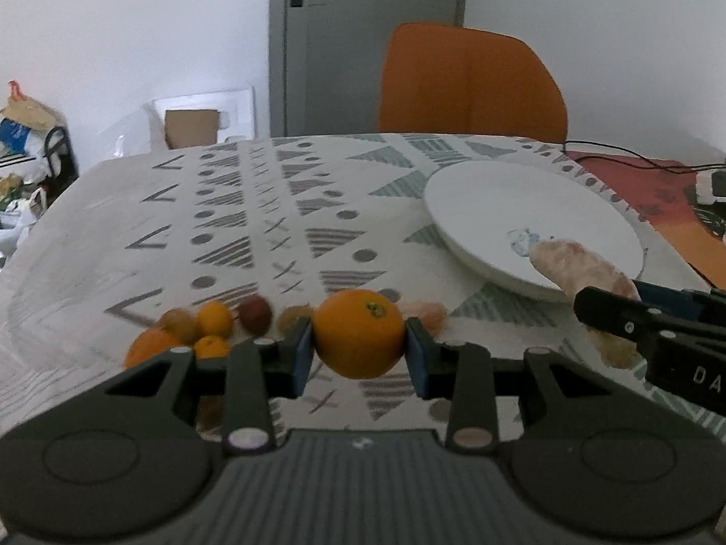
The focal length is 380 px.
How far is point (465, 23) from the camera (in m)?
1.548
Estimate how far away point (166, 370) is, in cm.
8.4
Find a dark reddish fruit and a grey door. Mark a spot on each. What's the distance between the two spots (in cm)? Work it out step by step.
Dark reddish fruit: pixel (254, 311), depth ≈ 22.5 cm
Grey door: pixel (371, 5), depth ≈ 144.3 cm
Offset in the image plane ≈ 104.8 cm
Depth offset = 144.3 - 22.5 = 121.8 cm
Distance = √(offset in the image plane² + depth offset²) = √(104.8² + 121.8²) = 160.7 cm
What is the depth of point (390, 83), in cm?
68.7
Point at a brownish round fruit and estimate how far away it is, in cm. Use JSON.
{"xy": [180, 326], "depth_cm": 20.3}
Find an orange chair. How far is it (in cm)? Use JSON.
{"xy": [467, 82], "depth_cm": 79.0}
